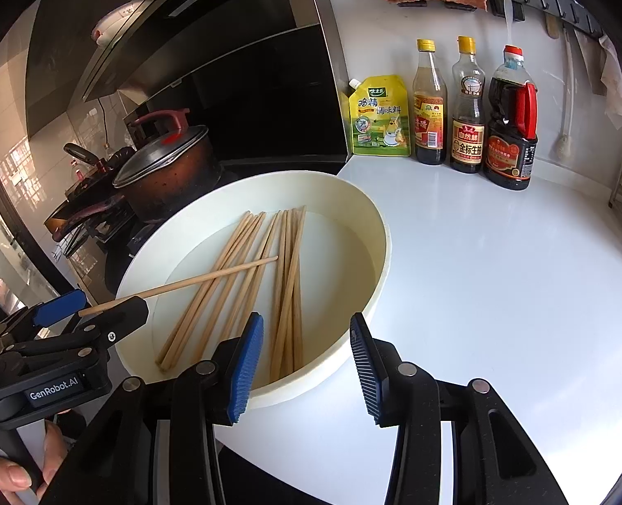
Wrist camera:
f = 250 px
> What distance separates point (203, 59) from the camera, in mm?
442 mm
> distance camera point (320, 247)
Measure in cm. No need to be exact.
29 cm
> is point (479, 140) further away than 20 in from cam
No
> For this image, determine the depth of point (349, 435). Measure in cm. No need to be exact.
16 cm
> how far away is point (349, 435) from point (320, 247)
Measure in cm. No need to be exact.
20 cm
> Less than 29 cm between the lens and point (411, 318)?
Yes
